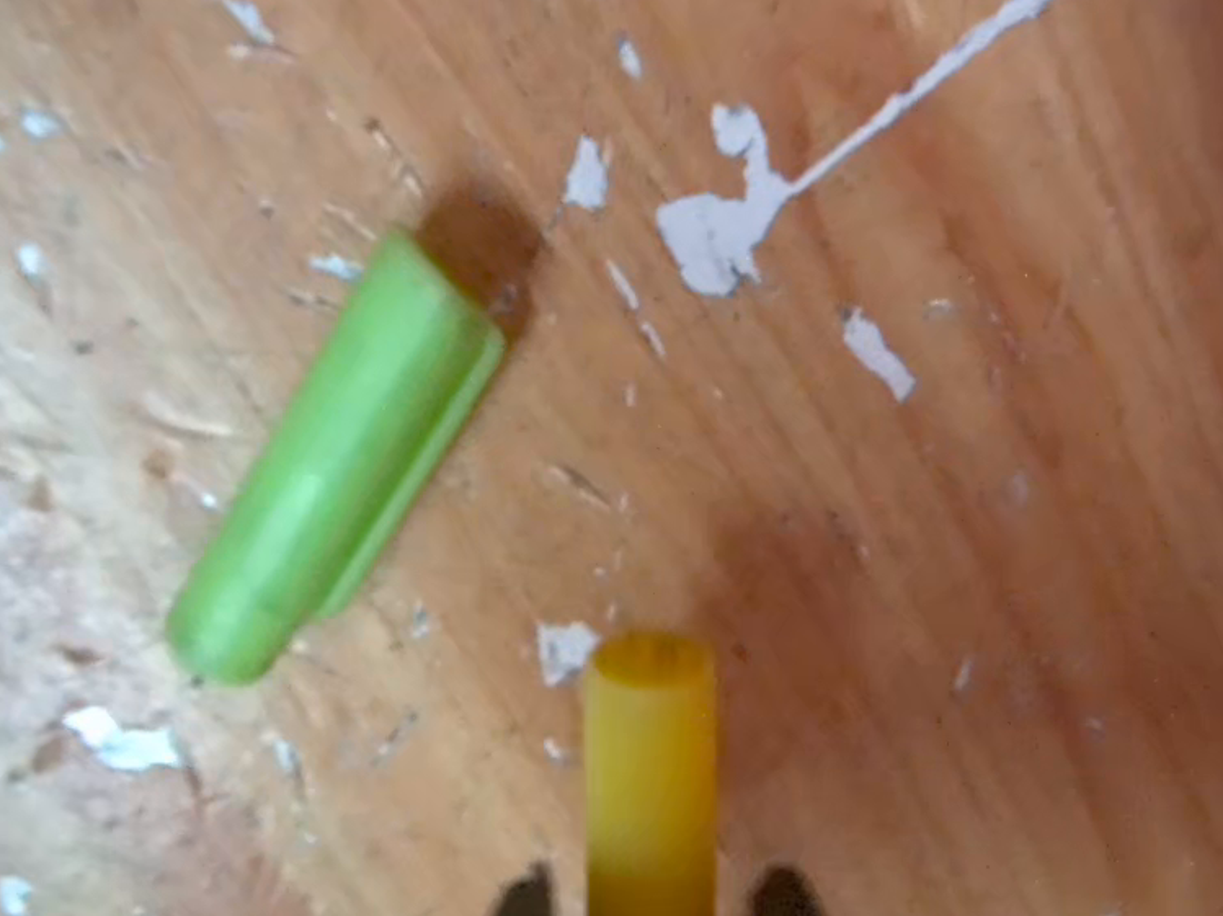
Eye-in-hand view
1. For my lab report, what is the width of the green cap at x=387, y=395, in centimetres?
1.4 centimetres
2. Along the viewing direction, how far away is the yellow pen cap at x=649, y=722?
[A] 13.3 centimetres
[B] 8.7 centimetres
B
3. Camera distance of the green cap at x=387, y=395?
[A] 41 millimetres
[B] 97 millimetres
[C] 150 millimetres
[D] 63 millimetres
B
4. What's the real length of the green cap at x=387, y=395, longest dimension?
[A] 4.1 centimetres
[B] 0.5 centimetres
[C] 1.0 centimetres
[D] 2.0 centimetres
A
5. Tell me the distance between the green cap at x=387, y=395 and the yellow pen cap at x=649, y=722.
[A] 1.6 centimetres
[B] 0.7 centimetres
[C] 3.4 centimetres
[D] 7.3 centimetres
C
